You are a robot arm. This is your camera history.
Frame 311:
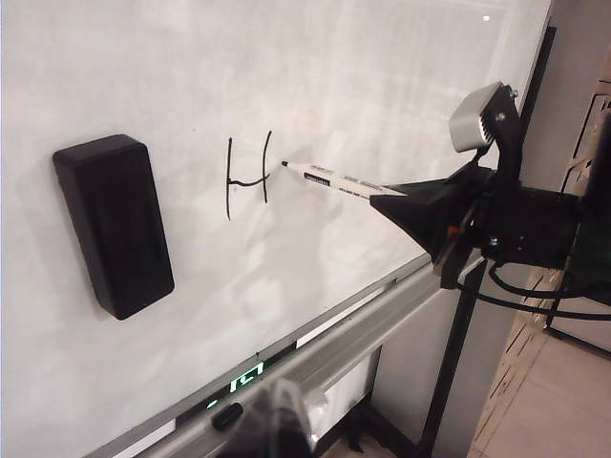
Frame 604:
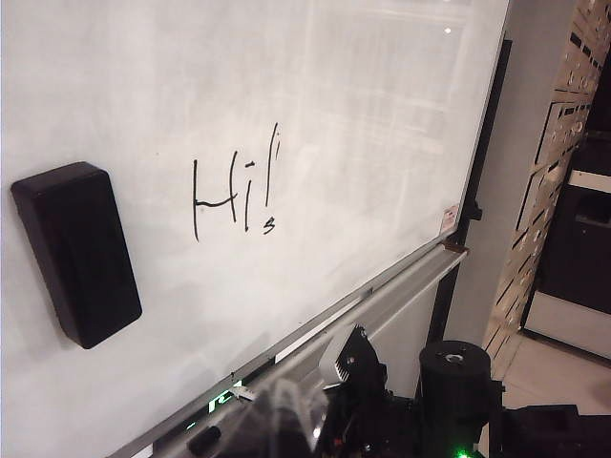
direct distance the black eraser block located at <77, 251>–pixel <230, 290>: 20 centimeters
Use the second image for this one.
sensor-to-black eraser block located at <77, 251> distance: 28 centimeters
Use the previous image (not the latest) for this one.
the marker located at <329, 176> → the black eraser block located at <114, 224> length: 20 centimeters
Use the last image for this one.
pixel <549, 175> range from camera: 127 centimeters
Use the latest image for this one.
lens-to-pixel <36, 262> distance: 29 centimeters
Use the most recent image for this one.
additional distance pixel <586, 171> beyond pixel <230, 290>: 128 centimeters
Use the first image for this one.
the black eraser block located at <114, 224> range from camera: 28 centimeters
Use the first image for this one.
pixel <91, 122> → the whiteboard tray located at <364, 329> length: 49 centimeters
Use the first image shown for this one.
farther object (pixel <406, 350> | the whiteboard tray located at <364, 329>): Pixel <406, 350>
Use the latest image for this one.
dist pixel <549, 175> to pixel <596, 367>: 162 centimeters
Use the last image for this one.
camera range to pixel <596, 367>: 234 centimeters
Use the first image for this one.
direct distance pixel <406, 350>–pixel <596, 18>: 110 centimeters
